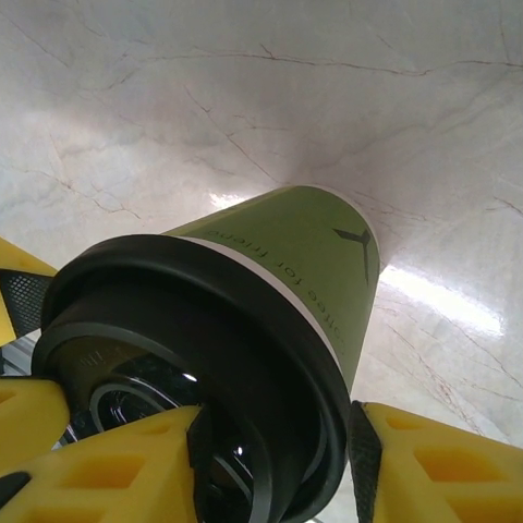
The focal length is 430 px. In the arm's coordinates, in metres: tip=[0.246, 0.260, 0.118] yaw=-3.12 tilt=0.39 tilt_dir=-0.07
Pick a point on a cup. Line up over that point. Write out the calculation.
Cup: at (300, 251)
Where the gripper would land: (279, 424)
Gap right in the image ≈ -0.009 m (measured parallel to the ground, though from here the point appears right of the landing spot)
Gap up in the image ≈ 0.025 m
Image right, in the arm's axes = (cos(yaw), sin(yaw)) = (cos(-3.12), sin(-3.12)) = (-1.000, -0.022)
Image up, in the arm's axes = (-sin(yaw), cos(yaw)) = (0.022, -1.000)
Move = gap right * image right + gap up * image up = -0.009 * (-1.000, -0.022) + 0.025 * (0.022, -1.000) = (0.010, -0.025) m
New position = tip + move = (0.246, 0.260) + (0.010, -0.025) = (0.256, 0.235) m
Distance to move = sqrt(0.010^2 + (-0.025)^2) = 0.027 m
Already lined up (within 0.02 m)? 0.027 >= 0.02, so no
